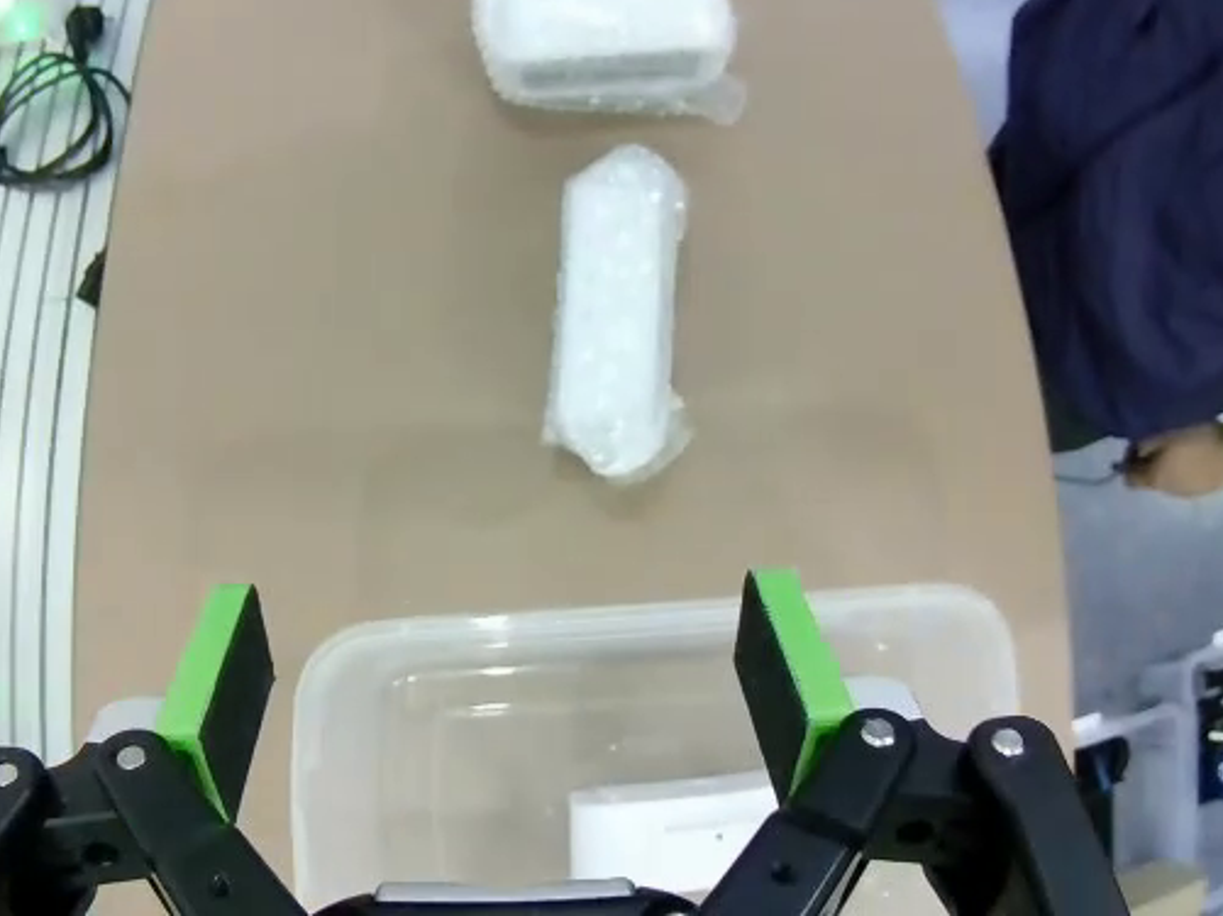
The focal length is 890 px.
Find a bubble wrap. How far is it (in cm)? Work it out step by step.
Location: (616, 414)
Opposite edges: (557, 315), (672, 315)
Size in pixels = 672 - 557 = 115 px
Actual size ≈ 5.7 cm
Distance from the camera = focal length × actual size / size in pixels = 890 × 5.7 / 115 = 44.1 cm
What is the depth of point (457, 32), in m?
0.592
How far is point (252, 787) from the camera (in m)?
0.450
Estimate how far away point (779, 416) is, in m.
0.492
